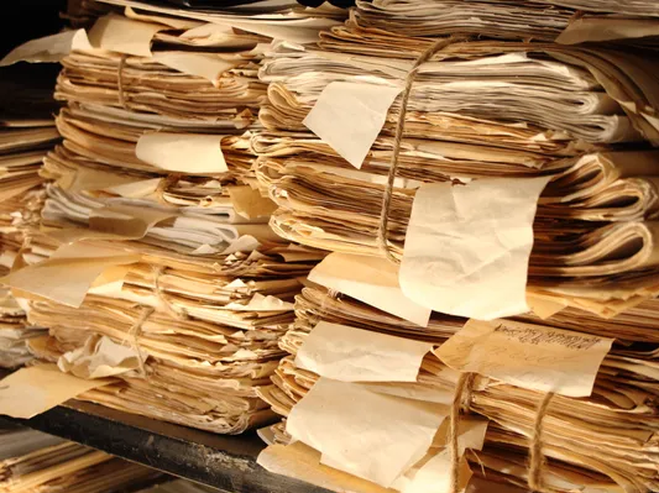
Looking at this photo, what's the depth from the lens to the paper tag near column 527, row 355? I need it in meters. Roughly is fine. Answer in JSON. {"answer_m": 1.03}
